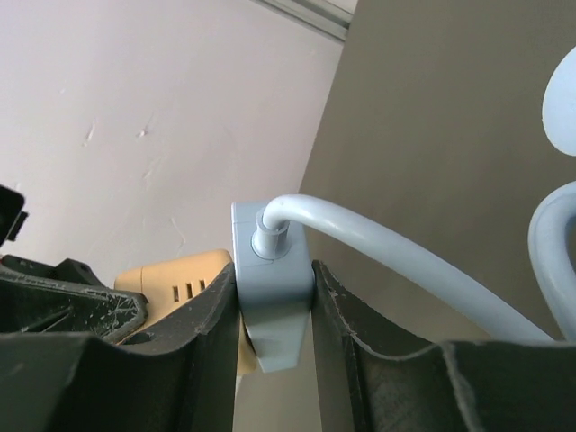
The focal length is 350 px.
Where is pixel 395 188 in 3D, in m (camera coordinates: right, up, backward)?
(0.081, 0.023, -0.264)

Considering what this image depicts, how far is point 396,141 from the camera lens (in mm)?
278

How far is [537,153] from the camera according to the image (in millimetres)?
168

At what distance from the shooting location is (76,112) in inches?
16.15

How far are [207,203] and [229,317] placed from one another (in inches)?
15.13

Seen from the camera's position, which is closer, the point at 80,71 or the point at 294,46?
the point at 80,71

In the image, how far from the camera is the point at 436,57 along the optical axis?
259 millimetres

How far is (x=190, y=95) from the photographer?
0.442 meters

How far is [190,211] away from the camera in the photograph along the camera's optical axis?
0.471 meters

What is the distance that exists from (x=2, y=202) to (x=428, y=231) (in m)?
0.282

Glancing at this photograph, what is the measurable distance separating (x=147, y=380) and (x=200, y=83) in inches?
17.69

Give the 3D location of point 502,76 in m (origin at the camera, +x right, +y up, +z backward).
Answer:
(0.123, 0.081, -0.199)

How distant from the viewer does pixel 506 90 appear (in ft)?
0.638

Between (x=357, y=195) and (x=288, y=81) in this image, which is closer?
(x=357, y=195)

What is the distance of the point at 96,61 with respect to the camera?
40.6 centimetres

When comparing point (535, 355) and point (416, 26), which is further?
point (416, 26)

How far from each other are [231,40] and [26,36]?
0.736 ft

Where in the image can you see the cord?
(387, 247)
